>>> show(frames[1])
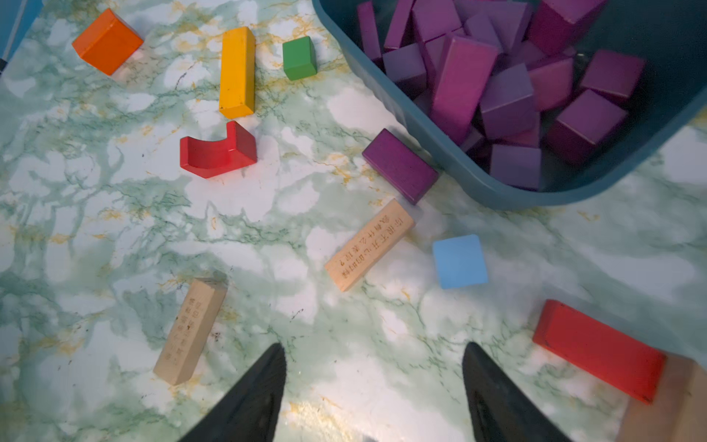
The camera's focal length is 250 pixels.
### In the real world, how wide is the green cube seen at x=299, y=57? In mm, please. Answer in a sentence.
The real-world width of the green cube seen at x=299, y=57 is close to 32 millimeters.

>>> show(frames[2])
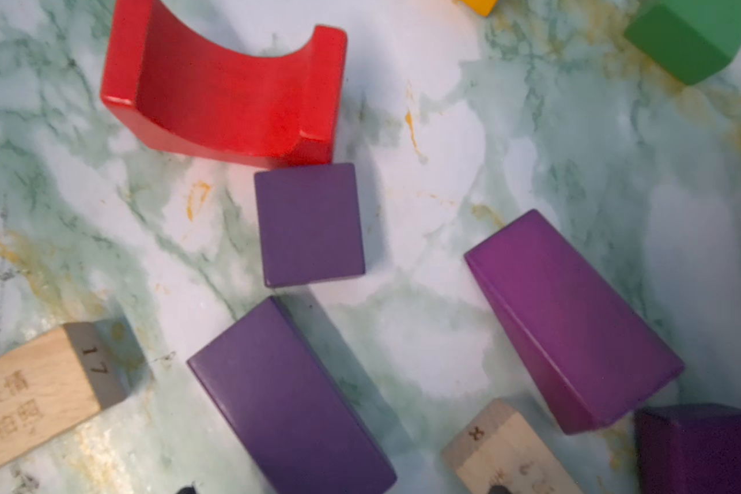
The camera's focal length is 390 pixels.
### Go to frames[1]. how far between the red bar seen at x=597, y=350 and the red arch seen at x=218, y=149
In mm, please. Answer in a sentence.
From the red bar seen at x=597, y=350 to the red arch seen at x=218, y=149 it is 322 millimeters.

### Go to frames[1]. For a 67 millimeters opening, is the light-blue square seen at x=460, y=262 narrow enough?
yes

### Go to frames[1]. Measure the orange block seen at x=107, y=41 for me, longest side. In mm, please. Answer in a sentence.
Measured end to end, the orange block seen at x=107, y=41 is approximately 60 millimeters.

